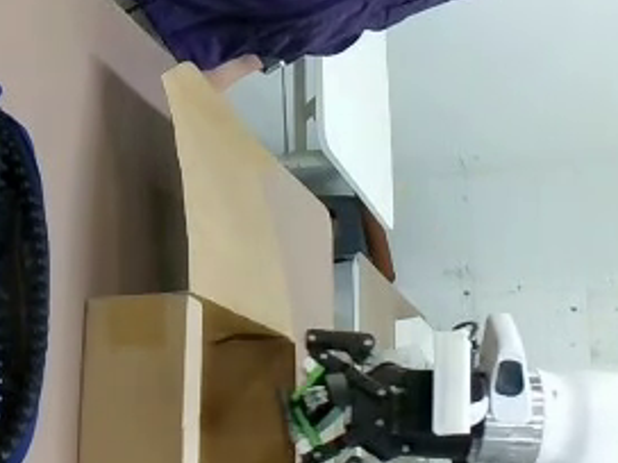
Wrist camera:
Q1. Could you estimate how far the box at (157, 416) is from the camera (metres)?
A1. It's about 0.559 metres away.

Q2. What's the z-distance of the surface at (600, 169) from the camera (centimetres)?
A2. Maybe 348.3 centimetres.

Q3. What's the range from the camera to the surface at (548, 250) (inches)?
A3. It's roughly 137.8 inches from the lens.

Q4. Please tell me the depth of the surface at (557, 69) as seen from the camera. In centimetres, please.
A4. Maybe 282.7 centimetres.

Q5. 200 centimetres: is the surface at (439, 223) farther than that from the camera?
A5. Yes

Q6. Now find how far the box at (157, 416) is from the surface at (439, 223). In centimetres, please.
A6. Close to 318.9 centimetres.

